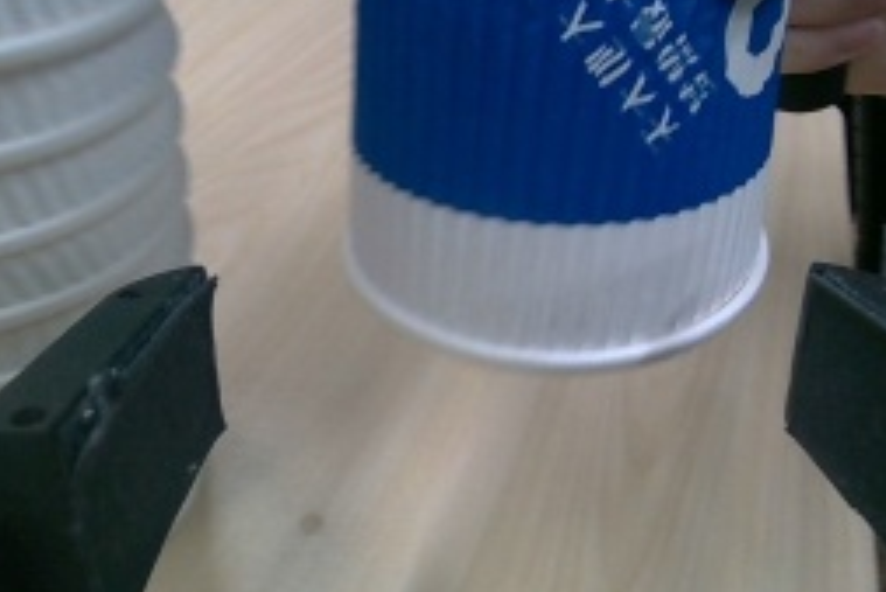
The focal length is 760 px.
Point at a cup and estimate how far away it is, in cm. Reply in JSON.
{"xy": [569, 85], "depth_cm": 9.6}
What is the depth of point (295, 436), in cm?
22.2
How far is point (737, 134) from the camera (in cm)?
10.5
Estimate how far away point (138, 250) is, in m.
0.138
